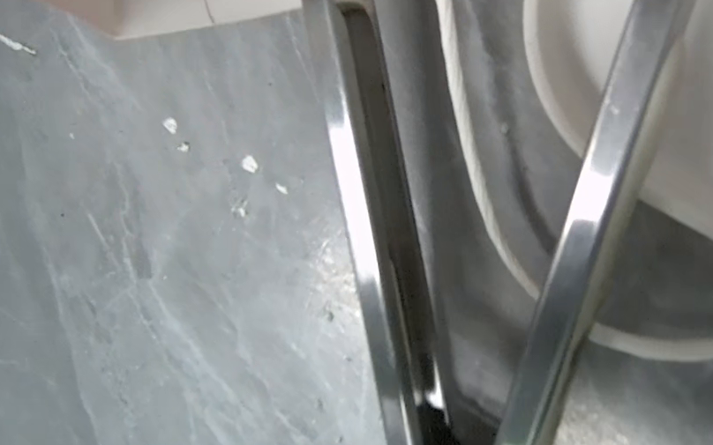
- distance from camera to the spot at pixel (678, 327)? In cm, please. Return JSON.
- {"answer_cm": 12.0}
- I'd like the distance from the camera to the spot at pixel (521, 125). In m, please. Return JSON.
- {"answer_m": 0.130}
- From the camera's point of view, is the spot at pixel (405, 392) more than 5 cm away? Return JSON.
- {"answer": true}
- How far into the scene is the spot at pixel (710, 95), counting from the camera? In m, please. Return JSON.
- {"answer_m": 0.108}
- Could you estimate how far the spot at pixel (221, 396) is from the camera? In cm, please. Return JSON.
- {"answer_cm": 18.1}
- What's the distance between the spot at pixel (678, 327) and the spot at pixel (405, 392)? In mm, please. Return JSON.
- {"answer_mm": 60}
